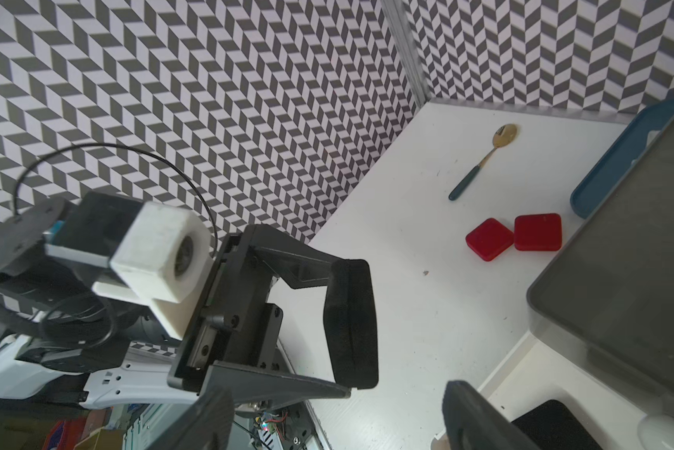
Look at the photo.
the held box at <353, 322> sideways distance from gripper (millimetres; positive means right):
13
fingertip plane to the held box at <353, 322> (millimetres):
43
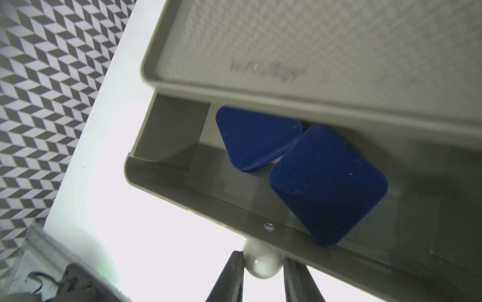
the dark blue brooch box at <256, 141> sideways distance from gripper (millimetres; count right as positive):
-2
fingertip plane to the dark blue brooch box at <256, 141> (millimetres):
63
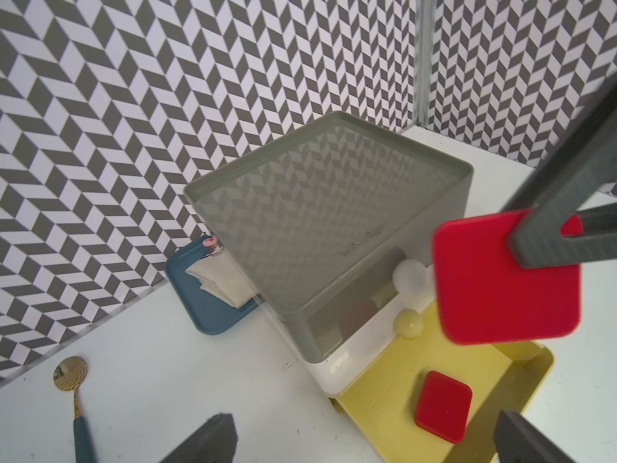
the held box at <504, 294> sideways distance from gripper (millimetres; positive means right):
64
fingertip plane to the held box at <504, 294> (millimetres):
33
